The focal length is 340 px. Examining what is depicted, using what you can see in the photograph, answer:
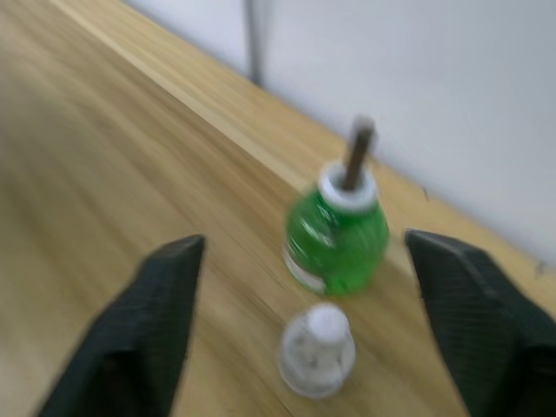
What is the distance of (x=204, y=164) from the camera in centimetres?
24.4

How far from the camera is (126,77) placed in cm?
32.0

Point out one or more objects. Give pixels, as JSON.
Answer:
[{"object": "standing bottle", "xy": [337, 234]}, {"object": "cap", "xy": [328, 322]}]

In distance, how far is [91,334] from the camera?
0.063 metres

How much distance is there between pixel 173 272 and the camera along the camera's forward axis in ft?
0.247

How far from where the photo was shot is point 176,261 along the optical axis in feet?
0.259

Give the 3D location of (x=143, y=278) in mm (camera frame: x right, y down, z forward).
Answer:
(-29, 15, 73)

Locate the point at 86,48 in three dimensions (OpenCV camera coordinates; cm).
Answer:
(-20.2, -16.9, 35.4)

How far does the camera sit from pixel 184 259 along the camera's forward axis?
8.3 cm

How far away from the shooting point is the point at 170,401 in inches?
2.86

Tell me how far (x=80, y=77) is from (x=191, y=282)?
0.319 meters

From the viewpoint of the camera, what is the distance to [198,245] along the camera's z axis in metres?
0.095
